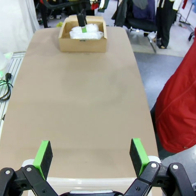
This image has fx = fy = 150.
Find the distance between the brown tabletop at x=77, y=102 and the camera. Give it in inches. Round it.
~23 in
quick q: the point at x=31, y=34 under 34 in from the cam?
no
Taking the point at x=66, y=81 as the reference, how far behind it is the point at x=128, y=18 in depth? Give it in inches. Round it.
~54 in
Estimate depth: the point at x=180, y=60. Give it in inches. Round it.
~87 in
